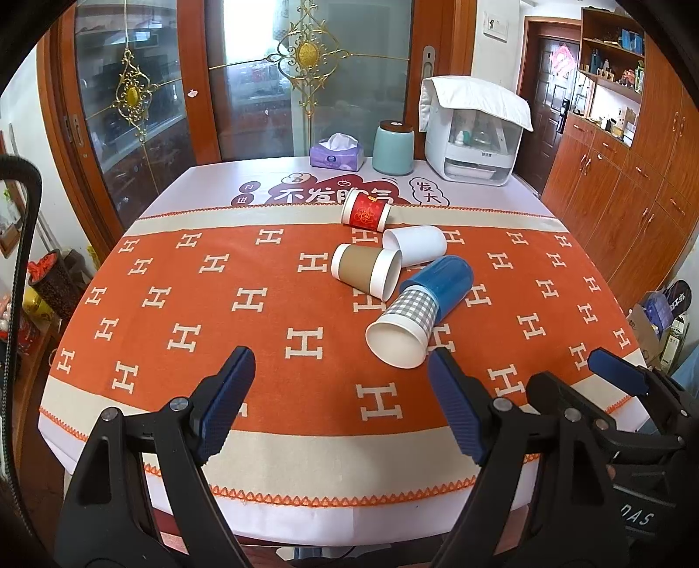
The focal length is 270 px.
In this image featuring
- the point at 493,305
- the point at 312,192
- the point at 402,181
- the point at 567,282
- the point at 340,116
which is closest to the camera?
the point at 493,305

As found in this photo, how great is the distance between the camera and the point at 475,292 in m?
0.399

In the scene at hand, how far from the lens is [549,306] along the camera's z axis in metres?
0.372

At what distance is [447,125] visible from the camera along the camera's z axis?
1.874ft

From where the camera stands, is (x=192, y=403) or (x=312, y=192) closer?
(x=192, y=403)

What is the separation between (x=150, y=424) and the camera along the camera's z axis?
63 millimetres

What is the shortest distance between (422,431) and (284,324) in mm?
222

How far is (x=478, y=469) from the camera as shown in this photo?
0.212m

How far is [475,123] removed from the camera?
576 millimetres

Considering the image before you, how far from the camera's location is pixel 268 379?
0.294 metres

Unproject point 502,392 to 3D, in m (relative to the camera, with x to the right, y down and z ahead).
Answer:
(0.204, 0.151, 0.278)

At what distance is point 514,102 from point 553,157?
2629 millimetres

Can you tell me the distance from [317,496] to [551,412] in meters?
0.233

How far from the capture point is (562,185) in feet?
5.335

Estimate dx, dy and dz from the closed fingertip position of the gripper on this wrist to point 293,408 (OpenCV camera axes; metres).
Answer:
(-0.056, 0.114, 0.141)

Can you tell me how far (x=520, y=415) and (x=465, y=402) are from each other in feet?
0.068

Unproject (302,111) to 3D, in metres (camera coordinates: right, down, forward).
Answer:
(-0.128, -0.508, 0.714)

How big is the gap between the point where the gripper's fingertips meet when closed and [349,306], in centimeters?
24.7

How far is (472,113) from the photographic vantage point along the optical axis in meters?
0.554

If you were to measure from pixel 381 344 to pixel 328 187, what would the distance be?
43.8 cm

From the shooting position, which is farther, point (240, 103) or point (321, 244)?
point (240, 103)

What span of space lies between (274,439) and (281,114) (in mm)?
837

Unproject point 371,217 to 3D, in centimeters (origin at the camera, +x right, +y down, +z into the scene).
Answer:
(5.0, -10.2, 46.5)

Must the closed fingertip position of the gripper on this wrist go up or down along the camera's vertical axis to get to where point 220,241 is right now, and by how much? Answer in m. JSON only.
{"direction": "up", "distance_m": 0.100}

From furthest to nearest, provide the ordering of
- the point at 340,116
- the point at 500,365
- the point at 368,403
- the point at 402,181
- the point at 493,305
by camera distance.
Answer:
the point at 340,116 > the point at 402,181 > the point at 493,305 > the point at 500,365 > the point at 368,403

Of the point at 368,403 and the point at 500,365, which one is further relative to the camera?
the point at 500,365

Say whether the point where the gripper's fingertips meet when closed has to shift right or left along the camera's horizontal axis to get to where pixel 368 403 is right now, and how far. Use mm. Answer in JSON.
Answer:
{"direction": "right", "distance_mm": 29}
